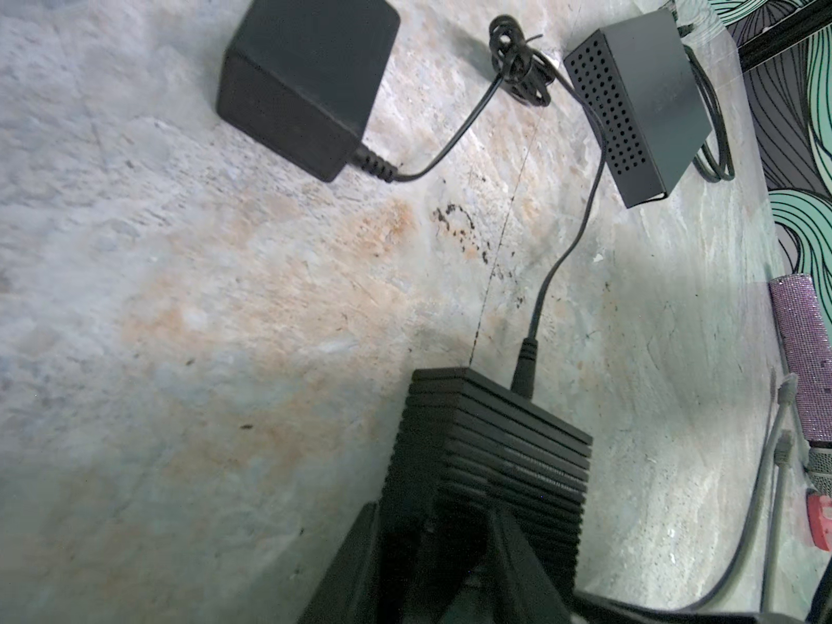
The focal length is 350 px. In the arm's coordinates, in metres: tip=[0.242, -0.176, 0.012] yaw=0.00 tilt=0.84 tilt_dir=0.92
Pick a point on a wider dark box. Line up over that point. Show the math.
Wider dark box: at (307, 55)
Where the gripper would land: (426, 523)
Error right in the image: about -0.037 m
Error up in the image: about 0.112 m
Image right, in the arm's axes = (cos(yaw), sin(yaw)) = (cos(0.00), sin(0.00)) = (1.000, 0.000)
Image up, in the arm's axes = (-sin(yaw), cos(yaw)) = (0.000, 1.000)
Move = error right * image right + error up * image up = -0.037 * (1.000, 0.000) + 0.112 * (0.000, 1.000) = (-0.037, 0.112) m
New position = tip + move = (0.242, -0.176) + (-0.037, 0.112) = (0.205, -0.064) m
Distance to move = sqrt((-0.037)^2 + 0.112^2) = 0.118 m
Lined up before moving (within 0.02 m)? 0.118 >= 0.02, so no
